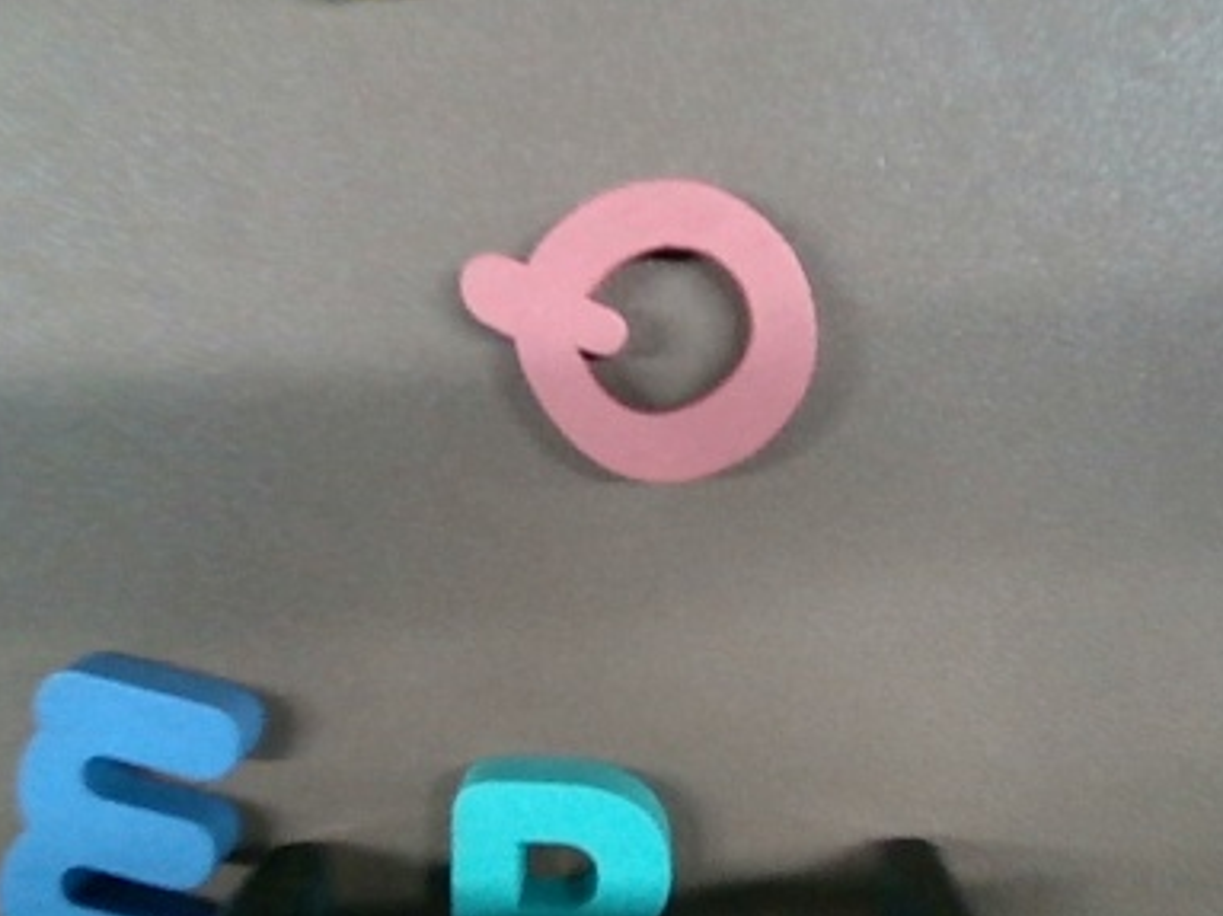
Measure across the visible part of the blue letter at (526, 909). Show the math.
Real size ≈ 2.4 cm
Opposite edges: (451, 909), (659, 909)
Size in the image = 659 - 451 = 208 px
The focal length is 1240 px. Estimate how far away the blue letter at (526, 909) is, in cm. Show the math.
Depth = focal length · real size / size in the image = 1240 · 2.4 / 208 = 14.3 cm
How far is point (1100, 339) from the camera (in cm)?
14.1
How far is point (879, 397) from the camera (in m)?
0.142
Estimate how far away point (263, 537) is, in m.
0.145
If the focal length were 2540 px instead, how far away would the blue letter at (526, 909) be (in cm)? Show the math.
Depth = focal length · real size / size in the image = 2540 · 2.4 / 208 = 29.3 cm
